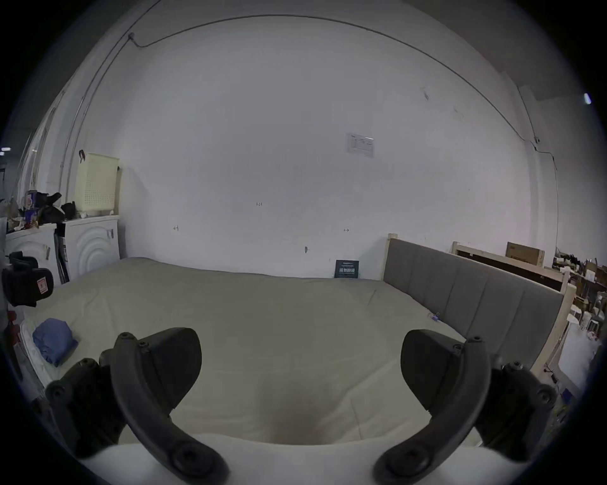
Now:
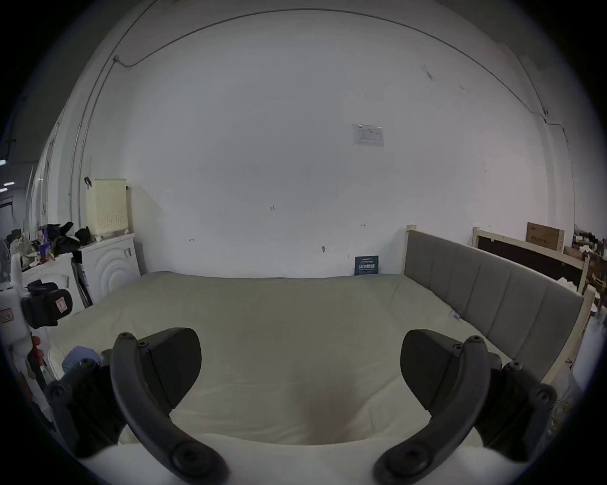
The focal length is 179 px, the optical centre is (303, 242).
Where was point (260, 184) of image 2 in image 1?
[251, 179]
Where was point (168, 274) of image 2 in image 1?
[147, 261]
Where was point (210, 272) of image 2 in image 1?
[190, 263]
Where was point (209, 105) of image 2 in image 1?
[211, 97]
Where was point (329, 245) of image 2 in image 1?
[311, 246]
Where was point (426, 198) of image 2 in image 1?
[409, 210]
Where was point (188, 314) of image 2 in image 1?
[166, 299]
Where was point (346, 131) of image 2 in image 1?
[339, 139]
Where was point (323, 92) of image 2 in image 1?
[323, 99]
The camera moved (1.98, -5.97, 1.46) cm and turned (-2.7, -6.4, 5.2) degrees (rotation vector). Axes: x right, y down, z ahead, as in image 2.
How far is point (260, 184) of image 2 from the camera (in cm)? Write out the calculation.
Same point in image 1: (251, 179)
Lens distortion: small
Corrected for the turn = (251, 179) rotated by (2.7, 6.4, -5.2) degrees = (266, 175)
Parallax in y = 175 − 184 = -9 px, too small to triangulate
Depth ≈ 111.9 cm
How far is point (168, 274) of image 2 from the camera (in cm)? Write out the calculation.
Same point in image 1: (147, 261)
Lens distortion: too large to triangulate
Depth ≈ 115.6 cm
